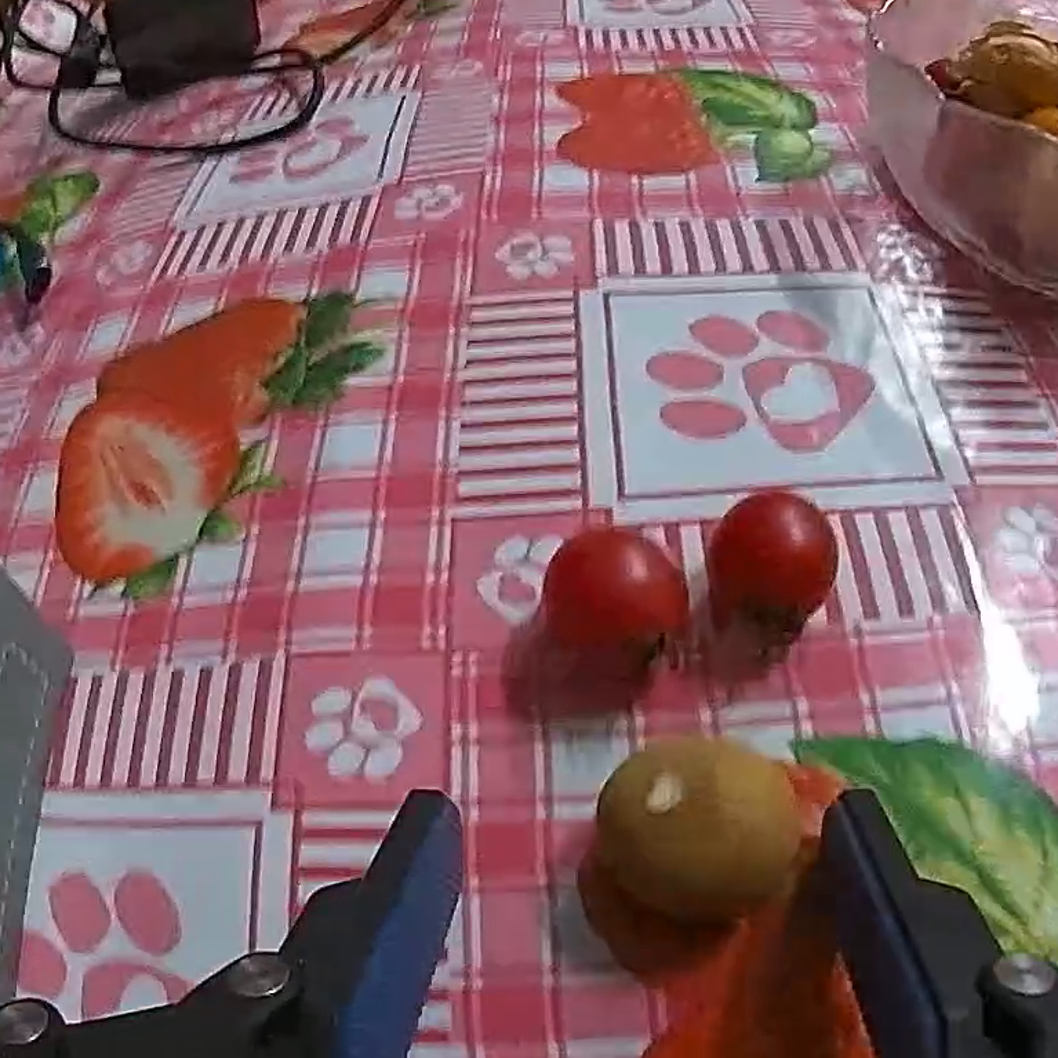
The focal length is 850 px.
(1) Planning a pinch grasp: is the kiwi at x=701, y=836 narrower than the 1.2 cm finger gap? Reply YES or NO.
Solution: NO
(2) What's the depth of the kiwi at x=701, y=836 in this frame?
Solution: Its depth is about 10.4 cm.
